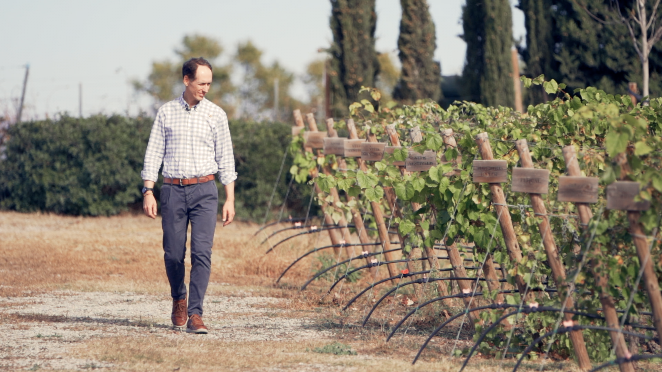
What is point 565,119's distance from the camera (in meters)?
8.41

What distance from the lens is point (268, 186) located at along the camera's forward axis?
2373cm

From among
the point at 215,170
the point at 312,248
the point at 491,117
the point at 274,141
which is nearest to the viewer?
the point at 215,170

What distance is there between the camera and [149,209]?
8672mm

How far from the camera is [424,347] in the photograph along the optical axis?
7.96 metres

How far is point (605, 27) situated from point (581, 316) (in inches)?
783

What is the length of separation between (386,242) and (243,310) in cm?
230

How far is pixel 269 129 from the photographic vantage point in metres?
24.1

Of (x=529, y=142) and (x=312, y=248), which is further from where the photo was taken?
(x=312, y=248)

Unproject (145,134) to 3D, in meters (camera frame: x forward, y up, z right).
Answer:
(24.00, 0.89, -3.21)

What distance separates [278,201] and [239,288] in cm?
1105

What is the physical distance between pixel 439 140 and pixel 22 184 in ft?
54.7

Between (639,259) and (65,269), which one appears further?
(65,269)

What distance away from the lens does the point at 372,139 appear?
37.1ft

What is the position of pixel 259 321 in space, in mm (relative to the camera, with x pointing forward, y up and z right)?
(9922, -970, -515)

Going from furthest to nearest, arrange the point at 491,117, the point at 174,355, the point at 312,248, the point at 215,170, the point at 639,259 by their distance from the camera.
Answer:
the point at 312,248 → the point at 491,117 → the point at 215,170 → the point at 174,355 → the point at 639,259

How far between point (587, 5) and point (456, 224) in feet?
60.6

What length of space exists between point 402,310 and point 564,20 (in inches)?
687

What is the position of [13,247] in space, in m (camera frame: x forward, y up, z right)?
(16.69, -0.74, -3.84)

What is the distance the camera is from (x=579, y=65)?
27.2 m

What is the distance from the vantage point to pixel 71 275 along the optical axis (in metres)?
13.6

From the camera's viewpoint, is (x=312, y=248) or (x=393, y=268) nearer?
(x=393, y=268)

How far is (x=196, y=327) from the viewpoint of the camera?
870cm
